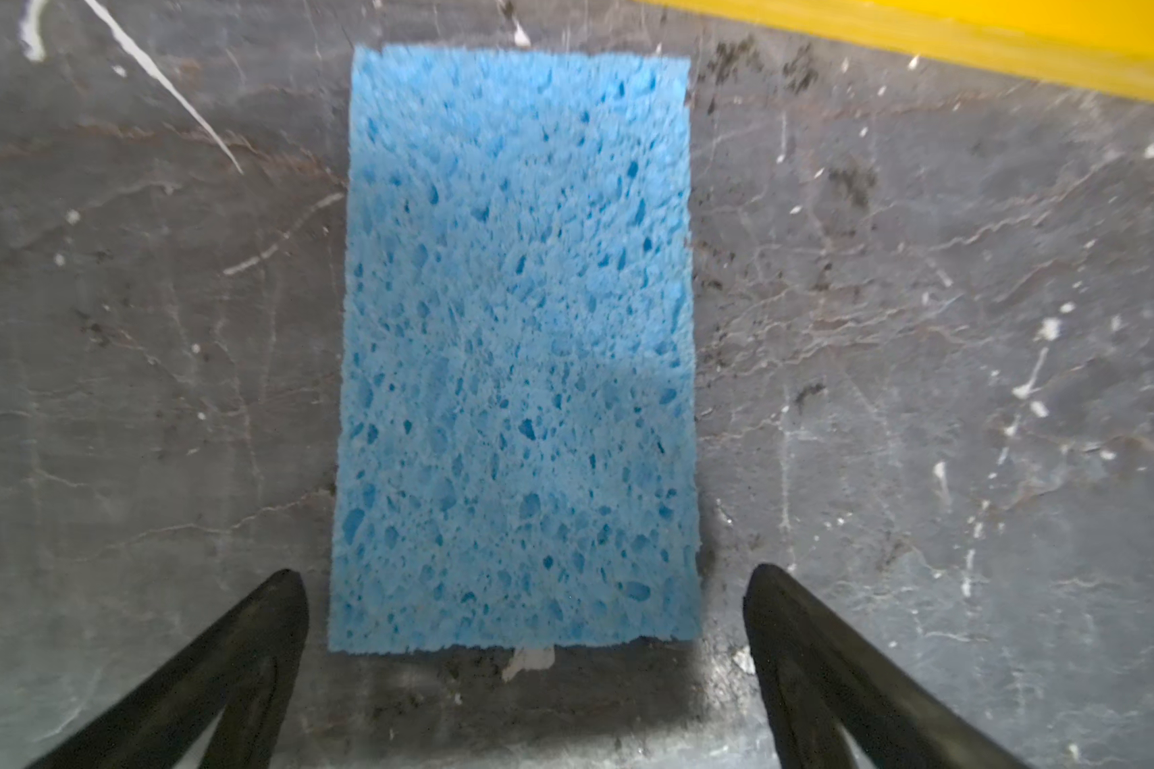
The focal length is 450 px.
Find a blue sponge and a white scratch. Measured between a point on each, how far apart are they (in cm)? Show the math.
Blue sponge: pixel (516, 514), depth ≈ 9.3 cm
White scratch: pixel (25, 36), depth ≈ 11.0 cm
Gap in the image plane ≈ 15.7 cm
Depth gap = 11.0 − 9.3 = 1.7 cm
Straight-line distance = √(gap in the image plane² + depth gap²) = √(15.7² + 1.7²) = 15.8 cm
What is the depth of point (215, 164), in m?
0.110
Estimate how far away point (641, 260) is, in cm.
9.8
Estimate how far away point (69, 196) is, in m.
0.107
